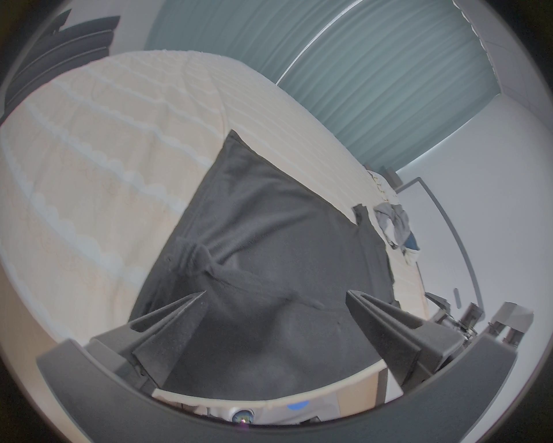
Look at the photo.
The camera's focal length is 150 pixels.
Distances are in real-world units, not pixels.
Between the spot at pixel [158, 158] and the spot at pixel [326, 317], the distance is 285 millimetres.
The camera sees the spot at pixel [158, 158] at a depth of 135 millimetres.
As for the spot at pixel [326, 317] and the spot at pixel [312, 149], the farther away is the spot at pixel [312, 149].
Checking the spot at pixel [197, 132] against the spot at pixel [163, 140], the one with less depth is the spot at pixel [163, 140].
